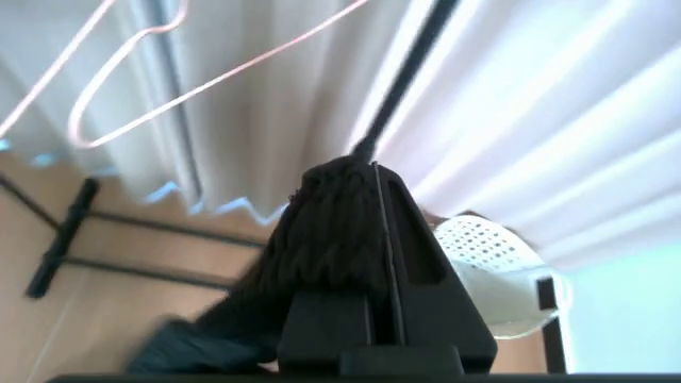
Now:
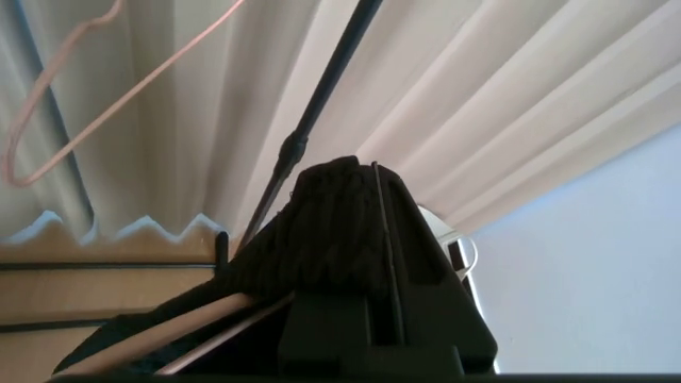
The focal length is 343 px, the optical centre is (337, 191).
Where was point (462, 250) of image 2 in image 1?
[556, 290]
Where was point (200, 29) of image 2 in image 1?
[298, 36]
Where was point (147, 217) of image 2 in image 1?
[244, 198]
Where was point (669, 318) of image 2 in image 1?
out of view
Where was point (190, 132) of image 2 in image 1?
[284, 128]
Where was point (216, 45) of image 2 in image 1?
[312, 50]
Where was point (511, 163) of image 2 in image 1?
[630, 199]
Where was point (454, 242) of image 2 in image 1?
[548, 279]
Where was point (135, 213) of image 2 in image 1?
[236, 193]
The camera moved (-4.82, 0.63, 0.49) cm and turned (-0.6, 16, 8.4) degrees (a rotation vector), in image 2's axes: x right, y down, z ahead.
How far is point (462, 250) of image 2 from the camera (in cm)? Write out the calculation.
In image 1: (556, 290)
Lens distortion: small
Without the rotation = (556, 290) rotated by (0.6, -16, -8.4) degrees = (449, 252)
Shift in x = 449 − 462 = -13 px
Pixels from centre = 449 − 337 = 112 px
Depth = (focal length × move right − pixels from centre × move ahead) / shift = (343 × (-4.82) − 112 × 0.49) / (-13) = (-1653.26 − 54.88) / (-13) = -1708.14 / (-13) = 131.4 cm
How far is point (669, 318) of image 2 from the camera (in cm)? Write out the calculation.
In image 1: out of view, so can't triangulate
Depth by eye ≈ 84.3 cm
